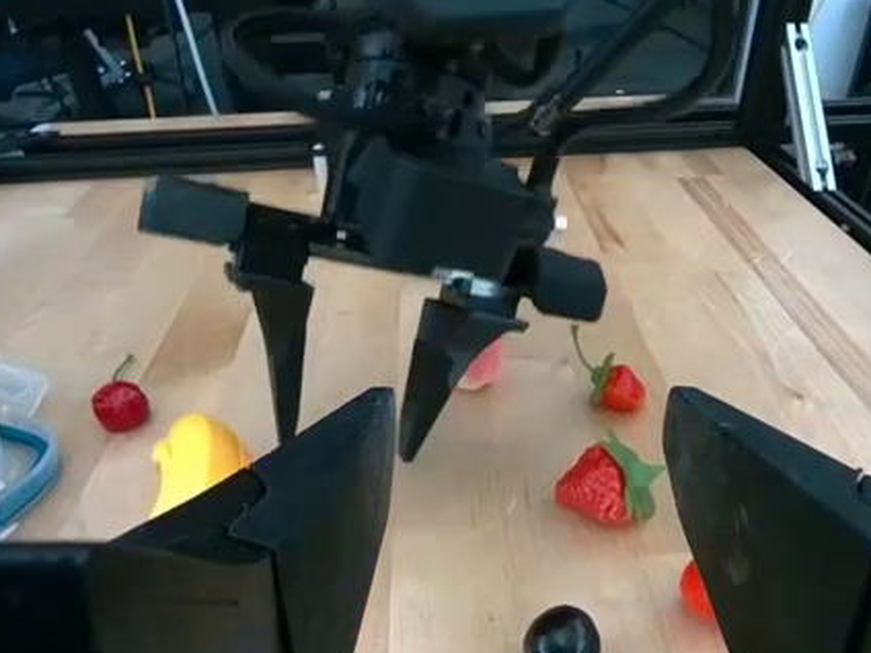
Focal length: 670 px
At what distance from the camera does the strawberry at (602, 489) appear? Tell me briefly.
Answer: It's about 26.9 cm away.
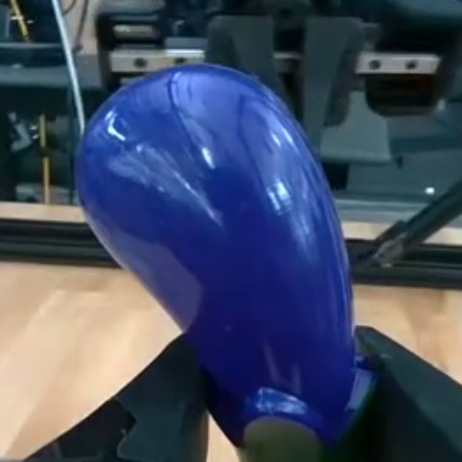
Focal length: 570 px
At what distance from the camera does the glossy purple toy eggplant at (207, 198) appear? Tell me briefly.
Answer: It's about 7.7 cm away.
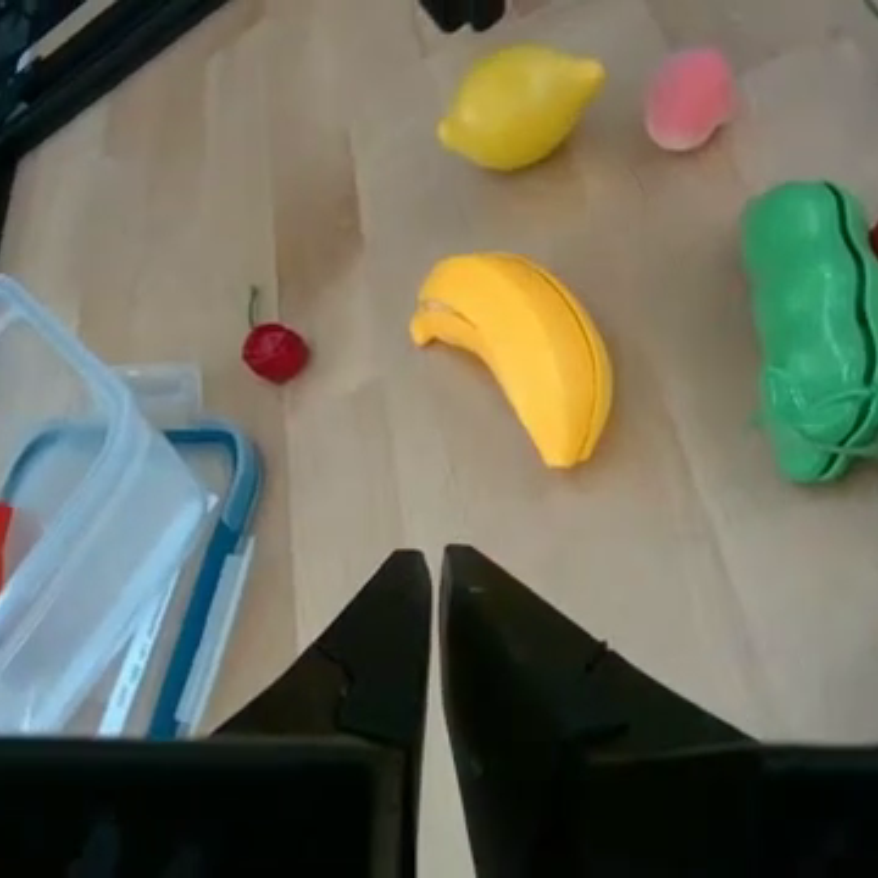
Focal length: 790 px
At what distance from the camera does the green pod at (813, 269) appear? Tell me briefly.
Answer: It's about 20.5 cm away.
